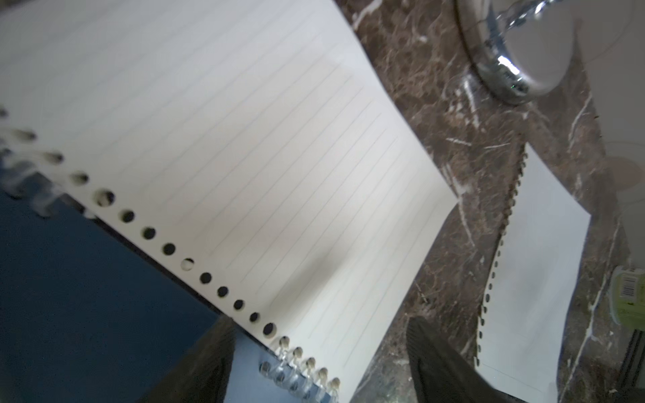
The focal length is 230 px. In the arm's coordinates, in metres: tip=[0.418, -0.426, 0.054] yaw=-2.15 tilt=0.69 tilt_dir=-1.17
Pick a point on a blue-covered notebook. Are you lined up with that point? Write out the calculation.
Blue-covered notebook: pixel (87, 296)
Where the gripper would land if lowered straight down: (297, 305)
Error right in the image ≈ -0.086 m
Error up in the image ≈ 0.015 m
Image right, in the arm's axes = (cos(yaw), sin(yaw)) = (cos(-2.15), sin(-2.15)) = (-0.547, -0.837)
Image up, in the arm's axes = (-sin(yaw), cos(yaw)) = (0.837, -0.547)
Move = error right · image right + error up · image up = -0.086 · (-0.547, -0.837) + 0.015 · (0.837, -0.547) = (0.060, 0.064) m
Goal = tip + move = (0.418, -0.426) + (0.060, 0.064) = (0.478, -0.362) m
Length of the move = √(0.060² + 0.064²) = 0.088 m
Lined up (within 0.02 m)? 0.088 ≥ 0.02, so no
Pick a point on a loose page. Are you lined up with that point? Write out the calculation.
Loose page: pixel (533, 279)
Where the gripper would land if lowered straight down: (297, 305)
Error right in the image ≈ 0.239 m
Error up in the image ≈ -0.011 m (measured parallel to the ground, though from here the point appears above the landing spot)
Image right, in the arm's axes = (cos(yaw), sin(yaw)) = (cos(-2.15), sin(-2.15)) = (-0.547, -0.837)
Image up, in the arm's axes = (-sin(yaw), cos(yaw)) = (0.837, -0.547)
Move = error right · image right + error up · image up = 0.239 · (-0.547, -0.837) + (-0.011) · (0.837, -0.547) = (-0.140, -0.194) m
Goal = tip + move = (0.418, -0.426) + (-0.140, -0.194) = (0.278, -0.620) m
Length of the move = √((-0.140)² + (-0.194)²) = 0.239 m
Lined up (within 0.02 m)? 0.239 ≥ 0.02, so no
